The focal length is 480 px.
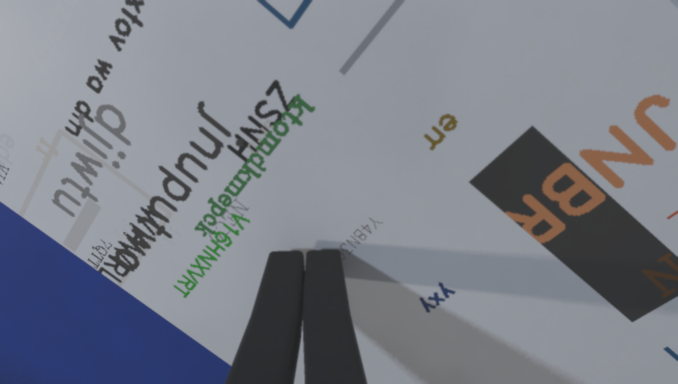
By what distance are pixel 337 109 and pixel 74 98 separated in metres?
0.070

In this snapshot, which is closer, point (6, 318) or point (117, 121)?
point (117, 121)

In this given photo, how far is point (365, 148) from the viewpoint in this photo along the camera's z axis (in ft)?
0.376

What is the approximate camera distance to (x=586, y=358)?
12.9cm

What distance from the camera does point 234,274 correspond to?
0.463 feet

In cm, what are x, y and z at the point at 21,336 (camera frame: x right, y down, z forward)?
(-13.1, 5.9, 19.6)

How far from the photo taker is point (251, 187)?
126mm

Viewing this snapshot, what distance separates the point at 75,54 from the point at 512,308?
0.130 meters

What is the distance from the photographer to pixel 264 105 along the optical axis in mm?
115

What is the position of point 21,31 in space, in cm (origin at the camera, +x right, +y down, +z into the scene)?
(-7.9, -4.0, 11.9)

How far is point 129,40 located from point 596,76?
0.105 metres

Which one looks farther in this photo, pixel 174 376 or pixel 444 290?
pixel 174 376

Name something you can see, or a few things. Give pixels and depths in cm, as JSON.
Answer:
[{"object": "book", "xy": [372, 154], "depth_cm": 11.5}]

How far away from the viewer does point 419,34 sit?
0.101 meters

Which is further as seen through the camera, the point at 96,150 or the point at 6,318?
the point at 6,318

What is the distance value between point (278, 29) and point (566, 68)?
0.062m

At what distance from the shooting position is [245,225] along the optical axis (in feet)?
0.433

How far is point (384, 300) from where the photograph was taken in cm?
13.4
